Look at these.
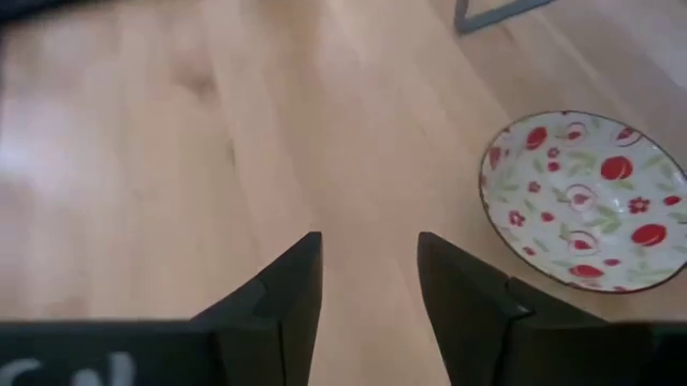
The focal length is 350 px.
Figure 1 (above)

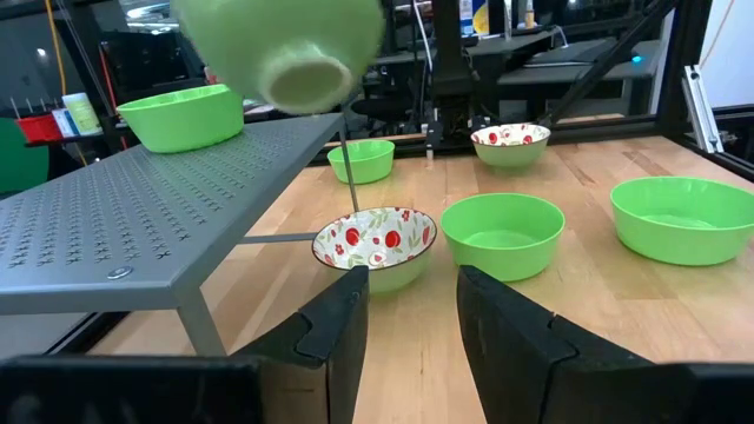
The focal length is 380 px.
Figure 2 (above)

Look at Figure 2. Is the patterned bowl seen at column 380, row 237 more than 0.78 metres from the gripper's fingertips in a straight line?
no

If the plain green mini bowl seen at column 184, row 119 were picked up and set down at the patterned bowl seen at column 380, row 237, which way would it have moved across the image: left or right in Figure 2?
right

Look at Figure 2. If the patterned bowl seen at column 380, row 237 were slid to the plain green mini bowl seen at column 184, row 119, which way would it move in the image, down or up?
up

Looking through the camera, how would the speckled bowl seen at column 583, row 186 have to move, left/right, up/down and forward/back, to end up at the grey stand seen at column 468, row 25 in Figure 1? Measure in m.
left by 0.049 metres / up by 0.165 metres / forward by 0.097 metres

